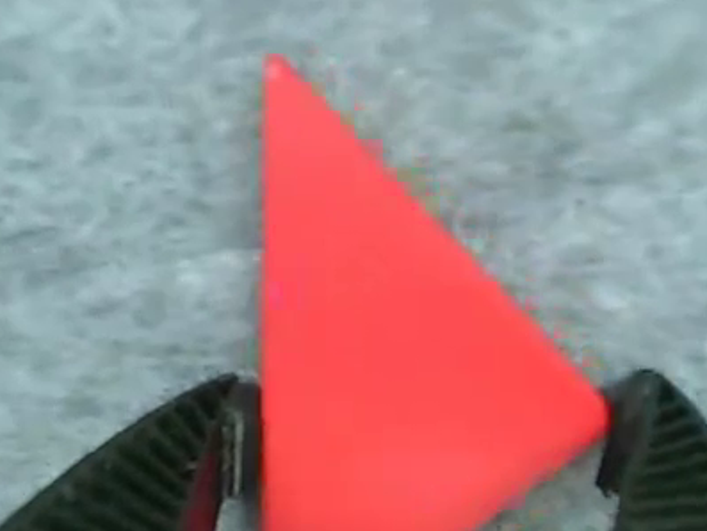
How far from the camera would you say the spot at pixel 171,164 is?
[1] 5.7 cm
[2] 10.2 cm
2
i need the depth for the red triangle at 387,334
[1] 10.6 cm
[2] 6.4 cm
1
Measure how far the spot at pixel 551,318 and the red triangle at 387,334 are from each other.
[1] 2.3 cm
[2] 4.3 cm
1
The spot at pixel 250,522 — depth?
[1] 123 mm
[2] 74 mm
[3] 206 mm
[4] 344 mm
1
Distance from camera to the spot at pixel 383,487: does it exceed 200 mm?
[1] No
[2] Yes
1
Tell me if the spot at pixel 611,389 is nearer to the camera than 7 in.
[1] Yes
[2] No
1
